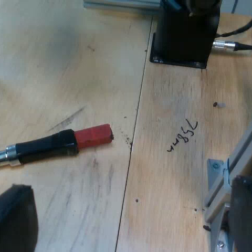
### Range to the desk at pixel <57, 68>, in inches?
20.2 inches

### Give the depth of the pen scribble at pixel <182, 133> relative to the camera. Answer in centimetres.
44.1 centimetres

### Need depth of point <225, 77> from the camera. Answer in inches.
20.4 inches

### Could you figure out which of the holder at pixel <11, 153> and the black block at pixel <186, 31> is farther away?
the black block

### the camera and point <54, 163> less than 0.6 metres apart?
yes

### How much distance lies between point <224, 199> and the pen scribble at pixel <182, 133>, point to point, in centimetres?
14.6 centimetres

